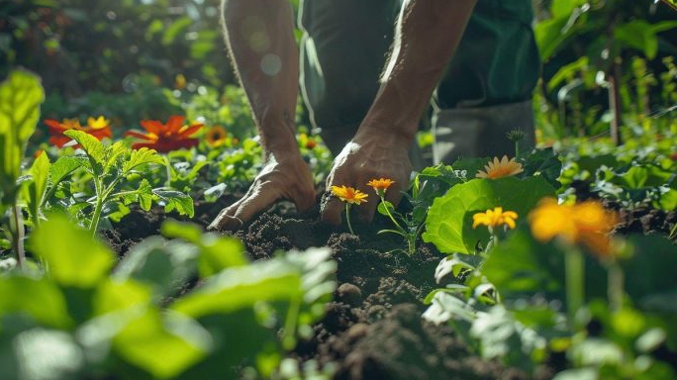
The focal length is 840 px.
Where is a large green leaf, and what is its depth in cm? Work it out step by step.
Position in the image: (479, 200)
Edges: (424, 236), (544, 179)
Apparent size = sqrt((544 - 424)**2 + (236 - 179)**2) = 133 px
True size ~ 13.3 cm
Distance from the camera = focal length * true size / apparent size = 840 * 13.3 / 133 = 84.0 cm
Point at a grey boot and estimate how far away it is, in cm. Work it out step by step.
Position in the image: (481, 131)
Edges: (435, 139), (533, 122)
Apparent size = sqrt((533 - 435)**2 + (139 - 122)**2) = 99 px
True size ~ 17.3 cm
Distance from the camera = focal length * true size / apparent size = 840 * 17.3 / 99 = 146.8 cm
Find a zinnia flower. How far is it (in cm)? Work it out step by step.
Position in the image: (574, 225)
Edges: (530, 216), (611, 231)
Apparent size = sqrt((611 - 530)**2 + (231 - 216)**2) = 82 px
True size ~ 5.8 cm
Distance from the camera = focal length * true size / apparent size = 840 * 5.8 / 82 = 59.4 cm
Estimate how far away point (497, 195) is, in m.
0.837
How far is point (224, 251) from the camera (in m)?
0.625
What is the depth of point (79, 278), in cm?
58.5
